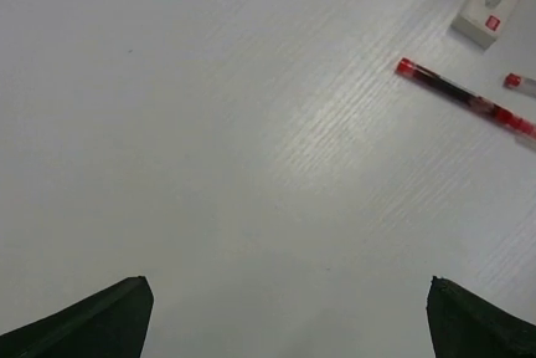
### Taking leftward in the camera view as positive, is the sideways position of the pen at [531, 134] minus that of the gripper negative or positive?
negative

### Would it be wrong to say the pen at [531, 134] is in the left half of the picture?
yes

